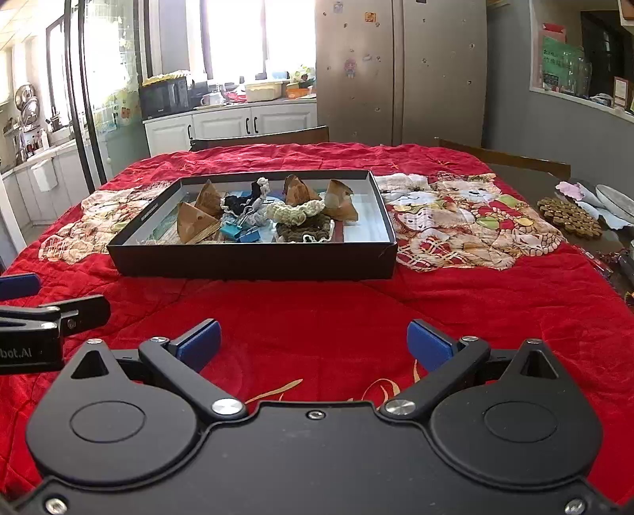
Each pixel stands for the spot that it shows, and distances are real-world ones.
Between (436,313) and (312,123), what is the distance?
1759 millimetres

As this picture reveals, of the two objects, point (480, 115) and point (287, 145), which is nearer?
point (287, 145)

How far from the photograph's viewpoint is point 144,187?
1.797 feet

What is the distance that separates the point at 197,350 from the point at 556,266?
38.6 centimetres

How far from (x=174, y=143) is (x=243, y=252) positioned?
6.809 ft

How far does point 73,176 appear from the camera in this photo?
187.2cm

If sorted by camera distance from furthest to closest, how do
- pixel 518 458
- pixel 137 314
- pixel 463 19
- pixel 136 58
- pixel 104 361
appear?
1. pixel 136 58
2. pixel 463 19
3. pixel 137 314
4. pixel 104 361
5. pixel 518 458

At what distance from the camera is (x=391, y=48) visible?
3.858 ft

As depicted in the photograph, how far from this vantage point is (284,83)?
1.87m

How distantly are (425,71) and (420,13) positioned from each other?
32.2 centimetres

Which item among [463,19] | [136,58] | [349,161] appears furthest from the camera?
[136,58]

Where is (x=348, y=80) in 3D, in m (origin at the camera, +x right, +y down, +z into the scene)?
(0.167, -0.841, 1.301)

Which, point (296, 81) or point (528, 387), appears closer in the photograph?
point (528, 387)

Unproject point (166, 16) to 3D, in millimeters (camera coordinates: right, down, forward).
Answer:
(-1253, -1959, 1658)

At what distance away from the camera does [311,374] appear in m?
0.20

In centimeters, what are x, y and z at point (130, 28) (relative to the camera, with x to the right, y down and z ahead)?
(-148.6, -177.9, 151.0)

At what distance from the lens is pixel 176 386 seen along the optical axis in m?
0.06

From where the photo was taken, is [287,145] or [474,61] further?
[474,61]

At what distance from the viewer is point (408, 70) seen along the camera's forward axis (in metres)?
1.23

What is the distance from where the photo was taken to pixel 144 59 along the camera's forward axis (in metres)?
1.77

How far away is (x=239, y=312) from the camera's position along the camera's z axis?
0.25 metres

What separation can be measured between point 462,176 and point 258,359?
19.86 inches

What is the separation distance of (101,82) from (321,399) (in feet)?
7.71
